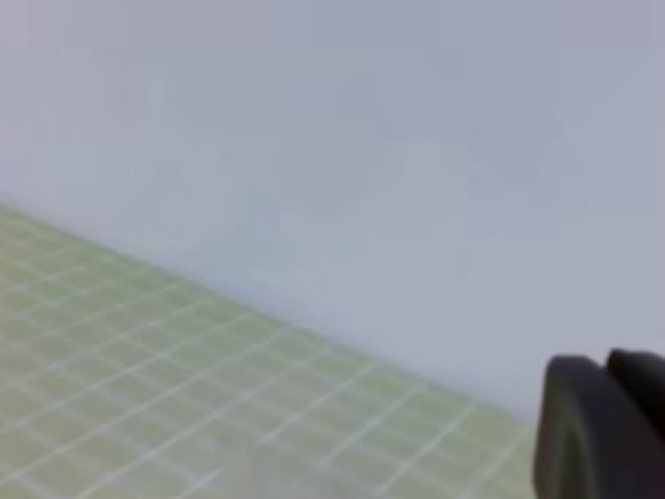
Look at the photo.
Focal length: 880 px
(1) distance camera point (56,99)
Options: 97.9 centimeters | 45.7 centimeters | 210.1 centimeters
Solution: 97.9 centimeters
(2) distance camera point (42,210)
Options: 154.8 centimeters | 103.9 centimeters | 69.7 centimeters | 46.7 centimeters
Solution: 103.9 centimeters
(3) distance camera point (527,354)
Options: 50.8 centimeters | 76.0 centimeters | 34.0 centimeters
Solution: 76.0 centimeters
(4) distance camera point (143,290)
Options: 172.3 centimeters | 89.5 centimeters
Solution: 89.5 centimeters
